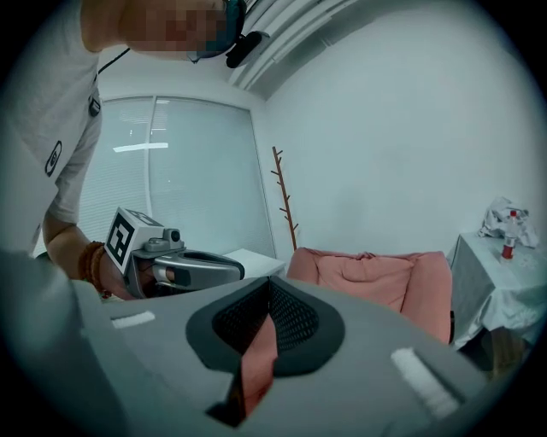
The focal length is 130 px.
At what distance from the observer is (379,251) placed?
31.48 inches

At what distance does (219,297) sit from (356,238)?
1110mm

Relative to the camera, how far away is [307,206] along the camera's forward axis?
4.022ft

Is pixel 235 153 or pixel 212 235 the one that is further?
pixel 235 153

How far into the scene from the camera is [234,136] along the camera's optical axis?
1.172 meters

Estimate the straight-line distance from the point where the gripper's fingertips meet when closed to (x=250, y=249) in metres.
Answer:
1.190

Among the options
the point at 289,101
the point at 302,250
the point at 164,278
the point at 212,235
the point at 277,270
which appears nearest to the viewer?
the point at 164,278

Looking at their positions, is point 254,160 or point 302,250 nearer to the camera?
point 302,250

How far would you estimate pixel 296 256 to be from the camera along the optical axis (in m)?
0.591

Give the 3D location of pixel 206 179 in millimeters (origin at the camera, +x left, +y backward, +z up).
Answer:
(561, -1006, 306)

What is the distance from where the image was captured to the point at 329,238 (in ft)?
3.585

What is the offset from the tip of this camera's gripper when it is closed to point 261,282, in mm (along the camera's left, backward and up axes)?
(2, 8, -2)

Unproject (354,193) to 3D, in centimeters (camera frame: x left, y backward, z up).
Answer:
(-63.1, -89.6, 17.3)

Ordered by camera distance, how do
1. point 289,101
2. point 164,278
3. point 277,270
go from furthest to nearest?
point 289,101 > point 277,270 > point 164,278

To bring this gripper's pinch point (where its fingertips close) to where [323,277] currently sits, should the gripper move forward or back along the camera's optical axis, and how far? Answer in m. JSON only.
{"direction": "forward", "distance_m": 0.379}

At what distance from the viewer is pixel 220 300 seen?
0.069 metres

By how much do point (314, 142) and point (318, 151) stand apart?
0.101m

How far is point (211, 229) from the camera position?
3.351 ft

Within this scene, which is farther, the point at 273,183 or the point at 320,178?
the point at 273,183

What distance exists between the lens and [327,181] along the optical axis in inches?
41.07

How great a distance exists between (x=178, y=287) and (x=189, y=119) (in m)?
1.386

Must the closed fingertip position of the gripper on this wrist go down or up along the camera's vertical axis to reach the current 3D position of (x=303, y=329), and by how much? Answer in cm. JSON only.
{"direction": "down", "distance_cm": 1.8}

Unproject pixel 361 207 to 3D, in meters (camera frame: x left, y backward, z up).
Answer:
(-0.678, -0.868, 0.060)

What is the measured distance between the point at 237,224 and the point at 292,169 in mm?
785

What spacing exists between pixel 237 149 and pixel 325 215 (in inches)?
41.68

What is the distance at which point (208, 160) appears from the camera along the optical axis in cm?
101.8

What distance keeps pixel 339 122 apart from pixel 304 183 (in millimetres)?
624
